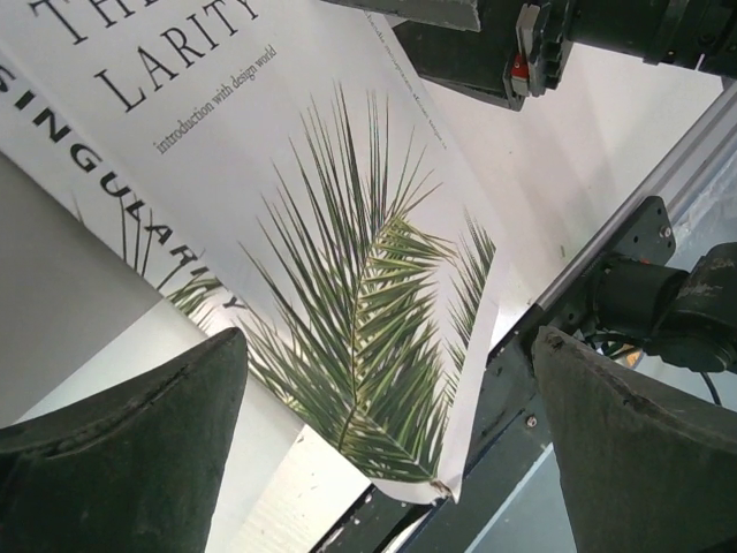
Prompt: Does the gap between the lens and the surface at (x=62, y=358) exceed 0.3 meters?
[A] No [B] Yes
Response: [A]

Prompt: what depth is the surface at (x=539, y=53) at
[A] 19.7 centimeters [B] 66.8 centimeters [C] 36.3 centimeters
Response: [A]

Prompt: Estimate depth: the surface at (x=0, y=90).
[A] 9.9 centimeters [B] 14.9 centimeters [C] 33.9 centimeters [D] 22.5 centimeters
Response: [B]

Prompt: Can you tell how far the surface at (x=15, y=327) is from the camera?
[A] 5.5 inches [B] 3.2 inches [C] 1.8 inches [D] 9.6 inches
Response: [A]

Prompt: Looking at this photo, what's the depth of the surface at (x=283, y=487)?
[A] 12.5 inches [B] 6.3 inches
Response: [A]

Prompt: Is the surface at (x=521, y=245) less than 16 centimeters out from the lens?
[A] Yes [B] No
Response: [B]

